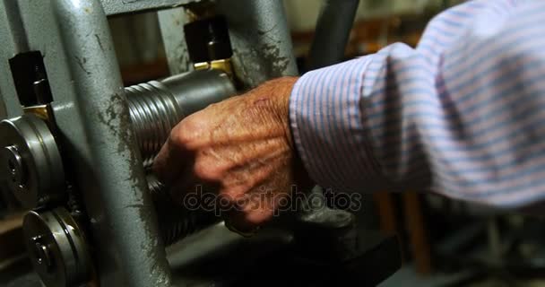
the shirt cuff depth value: 59.0 cm.
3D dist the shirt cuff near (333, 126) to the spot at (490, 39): 13.4 cm.
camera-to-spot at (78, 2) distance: 54.4 cm.
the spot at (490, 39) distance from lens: 50.7 cm.
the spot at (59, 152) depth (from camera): 57.2 cm.
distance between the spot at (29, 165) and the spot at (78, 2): 11.8 cm.
